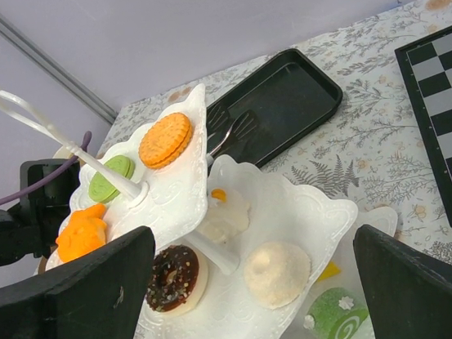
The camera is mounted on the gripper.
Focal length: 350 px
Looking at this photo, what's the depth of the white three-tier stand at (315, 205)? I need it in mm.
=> The white three-tier stand at (315, 205) sits about 310 millimetres away.
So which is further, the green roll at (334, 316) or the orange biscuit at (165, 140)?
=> The green roll is further away.
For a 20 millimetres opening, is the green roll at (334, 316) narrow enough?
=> No
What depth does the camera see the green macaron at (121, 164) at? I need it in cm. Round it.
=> The camera is 29 centimetres from the green macaron at (121, 164).
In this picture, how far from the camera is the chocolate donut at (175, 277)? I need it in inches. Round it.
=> 13 inches, roughly.
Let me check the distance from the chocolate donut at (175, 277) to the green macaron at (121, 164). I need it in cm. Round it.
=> The distance is about 12 centimetres.
